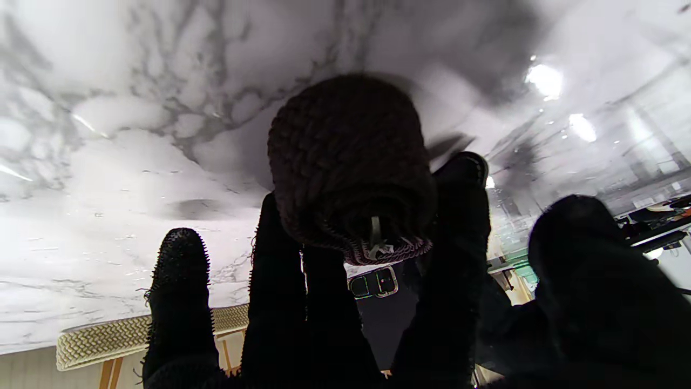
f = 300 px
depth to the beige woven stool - 28.8 centimeters.
